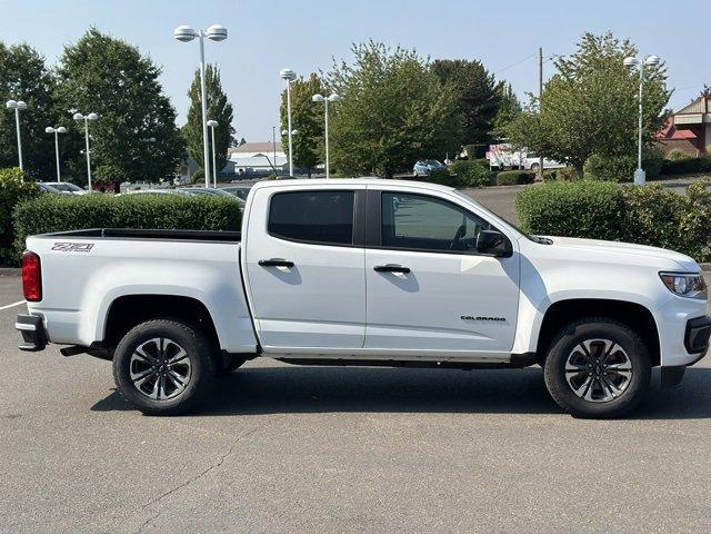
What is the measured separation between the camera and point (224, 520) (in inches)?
172

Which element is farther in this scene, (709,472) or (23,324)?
(23,324)

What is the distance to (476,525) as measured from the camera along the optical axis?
425cm

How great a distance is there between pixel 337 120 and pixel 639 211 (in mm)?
32469

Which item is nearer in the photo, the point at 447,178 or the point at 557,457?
the point at 557,457

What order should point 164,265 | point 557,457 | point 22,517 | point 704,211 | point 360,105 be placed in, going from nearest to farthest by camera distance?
point 22,517 < point 557,457 < point 164,265 < point 704,211 < point 360,105

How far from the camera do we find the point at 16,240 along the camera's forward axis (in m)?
15.9

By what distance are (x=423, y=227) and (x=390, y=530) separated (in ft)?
8.65

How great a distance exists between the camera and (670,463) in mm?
5184

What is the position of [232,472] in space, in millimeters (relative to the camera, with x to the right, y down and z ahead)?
(-787, 1314, 5125)

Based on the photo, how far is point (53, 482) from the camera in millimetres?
4977

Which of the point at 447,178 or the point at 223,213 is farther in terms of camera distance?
the point at 447,178

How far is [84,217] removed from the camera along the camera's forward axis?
15.2 meters

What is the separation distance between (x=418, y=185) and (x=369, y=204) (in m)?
0.42

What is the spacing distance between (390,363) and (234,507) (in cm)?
205

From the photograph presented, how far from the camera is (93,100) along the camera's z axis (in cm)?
5188

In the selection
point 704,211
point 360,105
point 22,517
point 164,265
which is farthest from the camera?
point 360,105

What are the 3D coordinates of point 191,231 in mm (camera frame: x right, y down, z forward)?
(-1454, -311, 7094)

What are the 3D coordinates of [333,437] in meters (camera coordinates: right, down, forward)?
(-0.16, 1.24, 5.80)

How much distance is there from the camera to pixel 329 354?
20.5 feet

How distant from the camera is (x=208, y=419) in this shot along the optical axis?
6.32 metres

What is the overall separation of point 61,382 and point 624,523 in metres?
5.41

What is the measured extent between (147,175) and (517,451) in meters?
50.8
